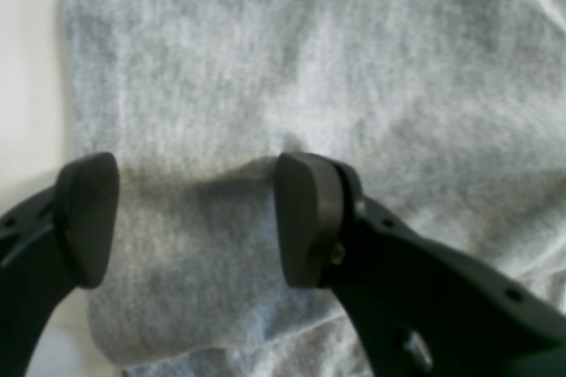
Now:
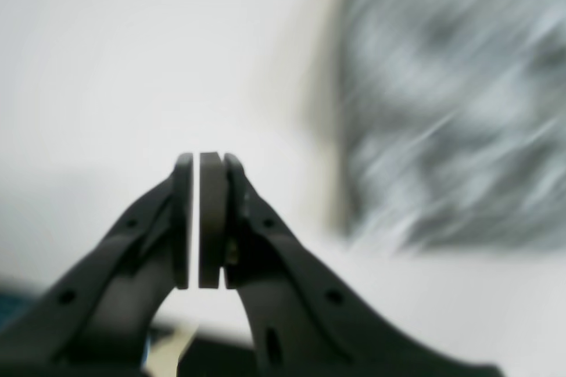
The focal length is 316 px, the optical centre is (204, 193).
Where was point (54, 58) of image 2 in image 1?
out of view
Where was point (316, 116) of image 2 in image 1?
hidden
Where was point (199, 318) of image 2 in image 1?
out of view
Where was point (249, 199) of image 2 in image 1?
on the gripper
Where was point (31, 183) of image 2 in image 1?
out of view
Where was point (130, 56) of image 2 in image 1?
out of view
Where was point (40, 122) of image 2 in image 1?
out of view
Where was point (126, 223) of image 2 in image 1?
on the gripper
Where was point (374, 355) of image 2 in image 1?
on the gripper
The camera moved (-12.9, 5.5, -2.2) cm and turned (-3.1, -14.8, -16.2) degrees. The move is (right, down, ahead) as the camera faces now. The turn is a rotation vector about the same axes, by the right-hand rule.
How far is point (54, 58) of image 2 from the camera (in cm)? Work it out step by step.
In image 1: out of view, so can't triangulate
Depth by eye ≈ 26.5 cm
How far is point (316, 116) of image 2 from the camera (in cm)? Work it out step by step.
In image 1: hidden, so can't triangulate
Depth by eye ≈ 19.0 cm
